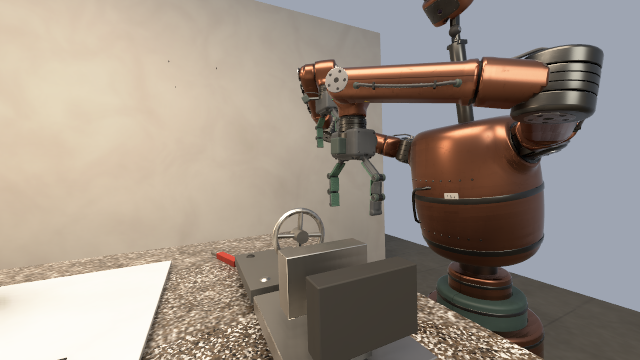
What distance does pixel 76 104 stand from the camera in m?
1.563

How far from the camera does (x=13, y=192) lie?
4.758 feet

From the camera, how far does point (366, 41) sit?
2.485m

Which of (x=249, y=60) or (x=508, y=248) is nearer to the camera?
(x=508, y=248)

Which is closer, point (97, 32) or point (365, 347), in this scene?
point (365, 347)

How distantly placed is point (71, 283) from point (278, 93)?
1.778 meters

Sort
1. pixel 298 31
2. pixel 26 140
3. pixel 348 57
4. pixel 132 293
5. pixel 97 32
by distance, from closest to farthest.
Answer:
pixel 132 293 < pixel 26 140 < pixel 97 32 < pixel 298 31 < pixel 348 57

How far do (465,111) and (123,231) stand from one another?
6.760ft

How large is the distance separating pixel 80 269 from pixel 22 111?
4.366 ft

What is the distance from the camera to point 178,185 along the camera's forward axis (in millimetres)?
1806

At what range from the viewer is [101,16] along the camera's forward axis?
1.609 meters

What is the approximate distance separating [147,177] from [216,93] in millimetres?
770

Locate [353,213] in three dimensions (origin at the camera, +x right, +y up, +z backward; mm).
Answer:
(324, -324, -2446)

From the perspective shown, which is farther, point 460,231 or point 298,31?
point 298,31

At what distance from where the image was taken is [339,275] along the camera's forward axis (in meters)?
0.293

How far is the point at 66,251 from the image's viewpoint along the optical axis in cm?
155.2

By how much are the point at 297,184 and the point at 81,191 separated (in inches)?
56.39

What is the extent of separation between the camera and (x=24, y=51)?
146.2 cm

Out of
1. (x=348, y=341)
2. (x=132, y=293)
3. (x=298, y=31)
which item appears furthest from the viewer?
(x=298, y=31)

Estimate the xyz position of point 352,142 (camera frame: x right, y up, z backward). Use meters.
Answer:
(0.068, 0.079, -0.532)

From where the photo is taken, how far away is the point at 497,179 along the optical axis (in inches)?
29.41

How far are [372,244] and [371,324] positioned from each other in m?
2.354

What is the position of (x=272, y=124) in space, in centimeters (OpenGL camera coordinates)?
(-39.3, 45.9, -209.3)
